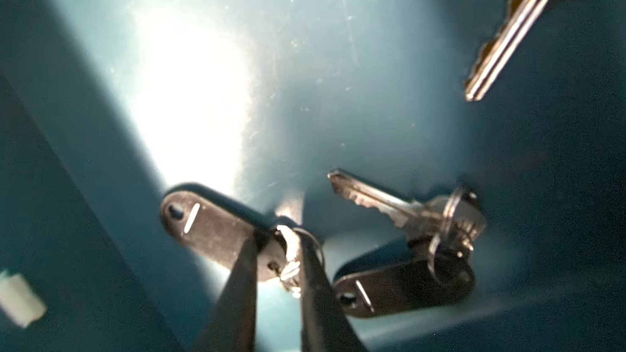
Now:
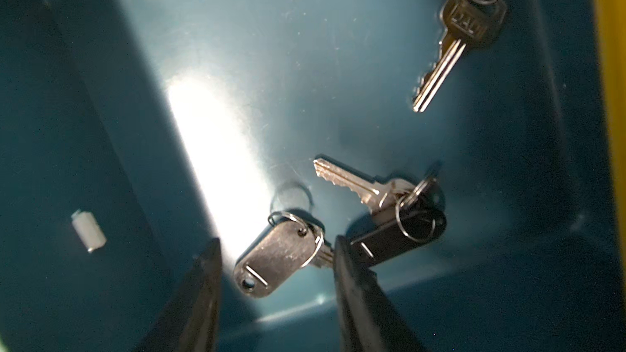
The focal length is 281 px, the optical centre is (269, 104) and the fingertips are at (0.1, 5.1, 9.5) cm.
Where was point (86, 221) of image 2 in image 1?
[10, 288]
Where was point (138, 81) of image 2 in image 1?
[84, 87]
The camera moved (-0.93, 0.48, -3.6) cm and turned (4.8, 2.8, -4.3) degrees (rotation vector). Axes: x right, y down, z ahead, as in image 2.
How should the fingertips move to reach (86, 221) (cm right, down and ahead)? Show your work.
Same point in image 1: (10, 288)
Lens distortion: small
Corrected for the turn = (10, 288) rotated by (-4.8, -2.8, 4.3) degrees = (-50, 311)
Disparity in x = -50 - 86 = -136 px
Pixels from centre = -50 - 269 = -319 px
Depth = (focal length * move right - pixels from centre * move ahead) / disparity = (281 * (-0.93) - (-319) * (-3.6)) / (-136) = (-261.33 - 1148.4) / (-136) = -1409.73 / (-136) = 10.4 cm
Right of the camera ~ -6.8 cm
Down from the camera ~ 4.1 cm
From the fingertips = (right, down, depth) - fingertips = (-6.8, 4.1, 10.4) - (0.1, 5.1, 9.5) = (-6.9, -1.0, 0.9) cm
Between the fingers? no
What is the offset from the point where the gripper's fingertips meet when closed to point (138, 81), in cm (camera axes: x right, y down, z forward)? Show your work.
Same point in image 1: (84, 87)
Lens distortion: small
Corrected for the turn = (84, 87) rotated by (-4.8, -2.8, 4.3) degrees = (65, 96)
Disparity in x = 65 - 138 = -73 px
Pixels from centre = 65 - 269 = -204 px
Depth = (focal length * move right - pixels from centre * move ahead) / disparity = (281 * (-0.93) - (-204) * (-3.6)) / (-73) = (-261.33 - 734.4) / (-73) = -995.73 / (-73) = 13.6 cm
Right of the camera = (x - centre x) * depth / focal length = (138 - 269) * 13.6 / 281 = -6.3 cm
Down from the camera = (y - centre y) * depth / focal length = (81 - 104) * 13.6 / 281 = -1.1 cm
From the fingertips = (right, down, depth) - fingertips = (-6.3, -1.1, 13.6) - (0.1, 5.1, 9.5) = (-6.4, -6.2, 4.1) cm
Between the fingers? no
